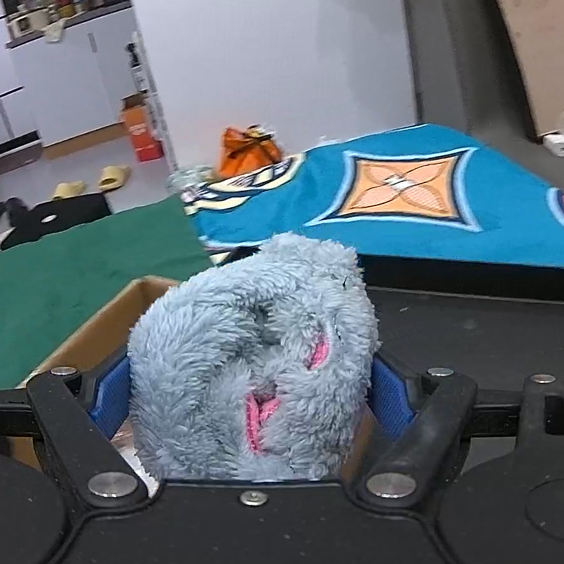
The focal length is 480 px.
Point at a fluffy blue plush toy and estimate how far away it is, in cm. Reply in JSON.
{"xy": [251, 361], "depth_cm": 11.1}
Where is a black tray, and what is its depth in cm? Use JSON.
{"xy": [559, 329], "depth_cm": 29.2}
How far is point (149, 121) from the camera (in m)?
2.082
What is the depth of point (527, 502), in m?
0.047
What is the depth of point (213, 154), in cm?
160.1
